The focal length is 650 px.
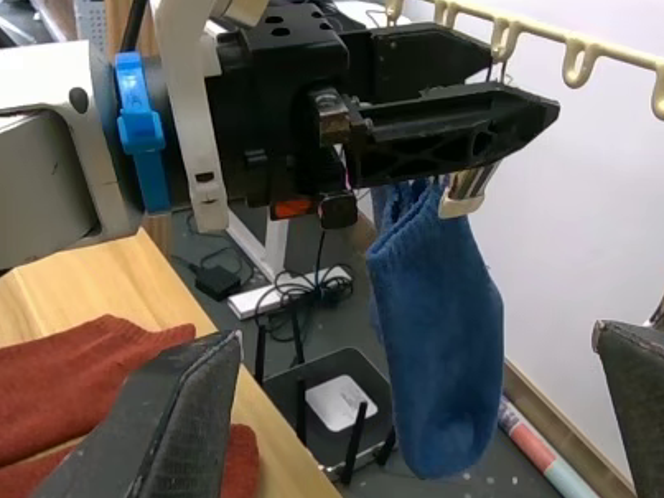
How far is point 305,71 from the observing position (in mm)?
201

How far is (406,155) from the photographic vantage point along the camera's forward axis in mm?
209

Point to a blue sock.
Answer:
[434,330]

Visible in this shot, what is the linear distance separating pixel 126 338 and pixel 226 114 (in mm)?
271

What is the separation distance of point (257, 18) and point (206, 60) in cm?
1.9

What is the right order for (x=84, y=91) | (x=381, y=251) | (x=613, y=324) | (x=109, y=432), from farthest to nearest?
1. (x=381, y=251)
2. (x=84, y=91)
3. (x=613, y=324)
4. (x=109, y=432)

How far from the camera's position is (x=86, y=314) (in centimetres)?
46.5

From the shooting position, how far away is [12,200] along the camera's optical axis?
0.189 metres

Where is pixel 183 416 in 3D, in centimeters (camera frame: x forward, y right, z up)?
(7.6, -1.7, -2.0)

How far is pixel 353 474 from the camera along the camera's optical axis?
1.117 m

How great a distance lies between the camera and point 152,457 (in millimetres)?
68

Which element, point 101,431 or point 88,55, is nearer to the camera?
point 101,431

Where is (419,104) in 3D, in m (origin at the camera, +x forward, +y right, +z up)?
(0.208, 0.028, 0.046)

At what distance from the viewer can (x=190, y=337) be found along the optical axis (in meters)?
0.435

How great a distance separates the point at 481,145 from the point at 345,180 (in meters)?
0.049

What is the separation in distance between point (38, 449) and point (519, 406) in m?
1.053

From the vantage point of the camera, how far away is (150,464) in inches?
2.64

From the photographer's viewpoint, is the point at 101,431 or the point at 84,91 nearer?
the point at 101,431
